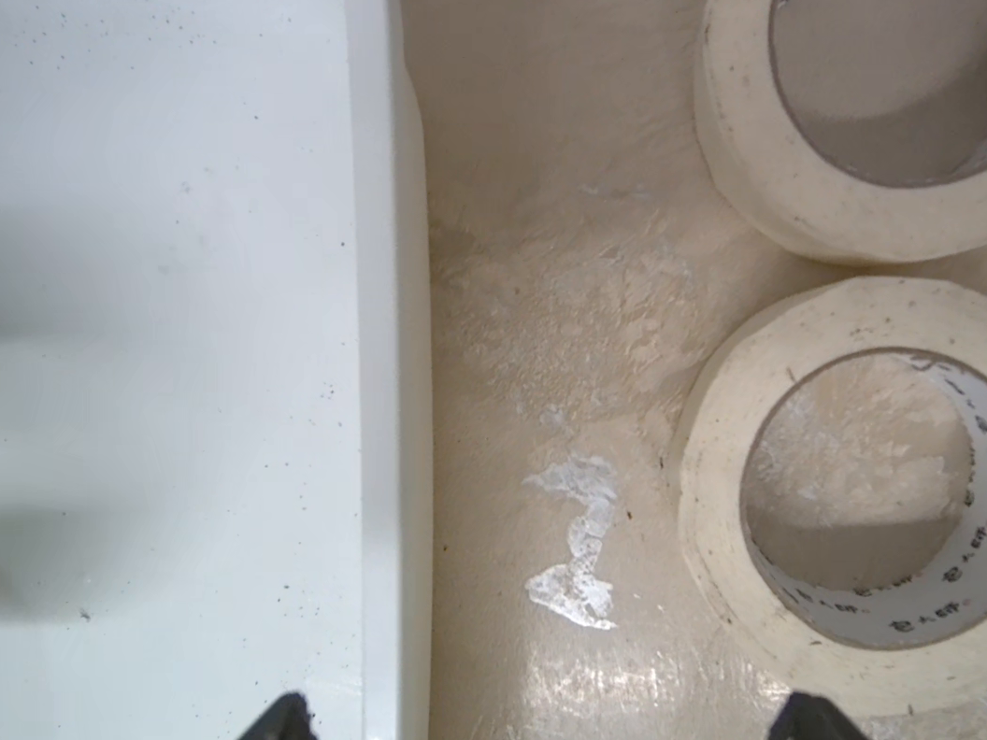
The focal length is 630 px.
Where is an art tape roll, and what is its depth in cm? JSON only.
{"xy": [920, 644], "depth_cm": 18.0}
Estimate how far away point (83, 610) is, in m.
0.26
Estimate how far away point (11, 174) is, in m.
0.24
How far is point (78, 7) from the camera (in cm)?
23.3
